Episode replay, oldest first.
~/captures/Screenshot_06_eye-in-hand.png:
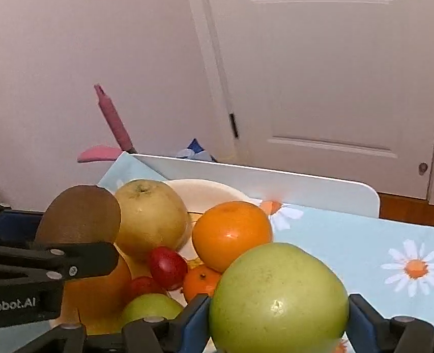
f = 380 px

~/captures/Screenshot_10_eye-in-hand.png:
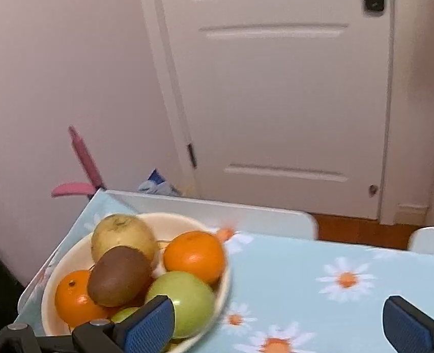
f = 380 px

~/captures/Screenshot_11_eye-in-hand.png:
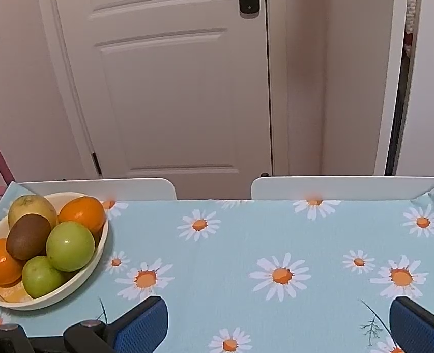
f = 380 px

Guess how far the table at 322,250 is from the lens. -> 42.7 cm.
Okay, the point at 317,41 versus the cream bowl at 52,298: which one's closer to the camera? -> The cream bowl at 52,298.
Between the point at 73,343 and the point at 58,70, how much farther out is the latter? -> 129.8 cm.
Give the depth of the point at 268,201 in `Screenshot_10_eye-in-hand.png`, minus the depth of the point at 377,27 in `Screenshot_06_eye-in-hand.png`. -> 58.6 cm.
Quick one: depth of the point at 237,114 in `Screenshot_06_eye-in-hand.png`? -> 145.8 cm.
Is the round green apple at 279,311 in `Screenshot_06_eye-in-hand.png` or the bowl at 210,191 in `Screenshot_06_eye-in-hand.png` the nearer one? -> The round green apple.
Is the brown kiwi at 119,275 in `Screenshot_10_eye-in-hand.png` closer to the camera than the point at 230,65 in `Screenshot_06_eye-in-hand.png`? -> Yes.
